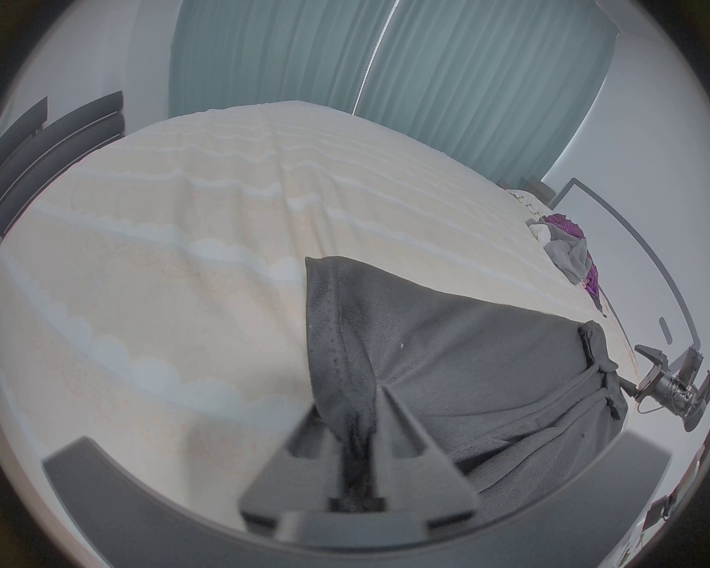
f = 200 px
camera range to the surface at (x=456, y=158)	1254mm
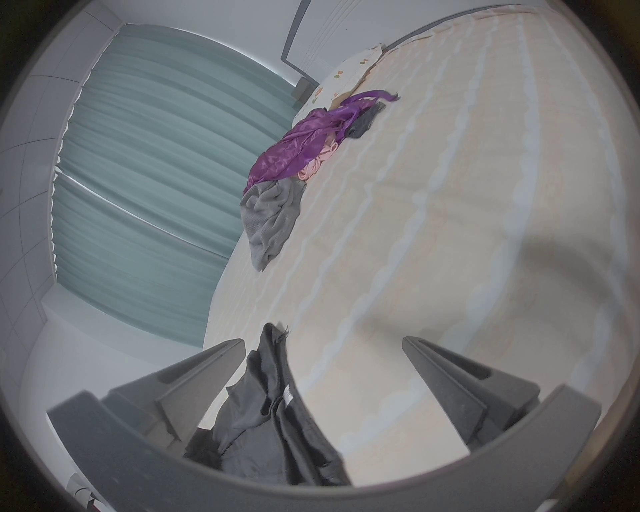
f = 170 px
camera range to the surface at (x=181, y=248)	1410mm
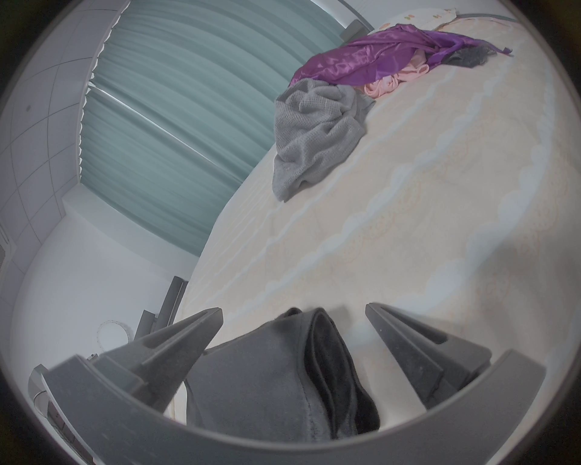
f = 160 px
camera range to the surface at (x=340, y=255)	122mm
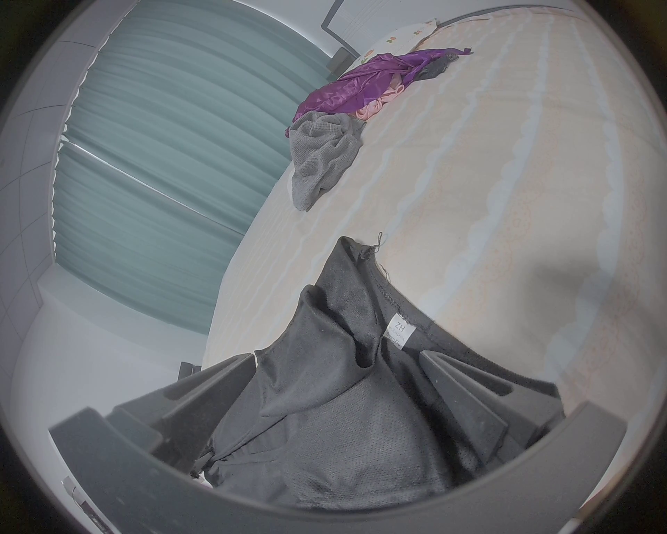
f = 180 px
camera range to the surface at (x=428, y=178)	147mm
